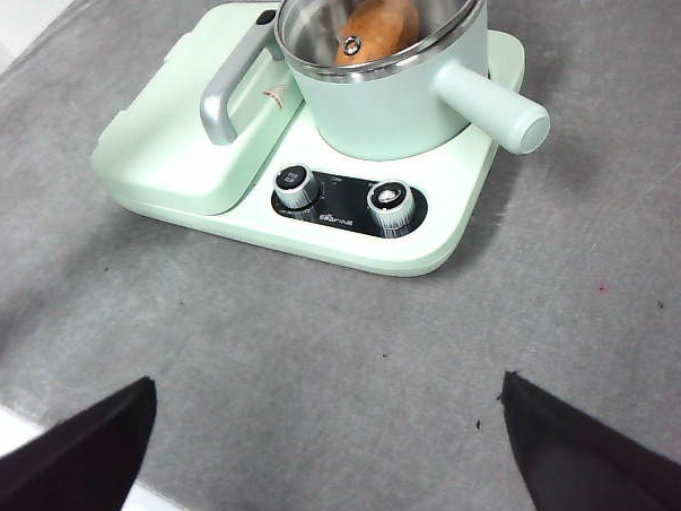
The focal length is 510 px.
Q1. Work out how much the end effector should move sideways and vertically to point at the potato @ x=378, y=29.
A. left 1 inch, then up 4 inches
B. right 1 inch, then up 4 inches
C. right 1 inch, then down 4 inches
D. left 1 inch, then down 4 inches
A1. B

Q2. Would moving the gripper 30 inches in its pointing direction leave it still before the potato @ x=378, y=29?
A. Yes
B. No
A2. B

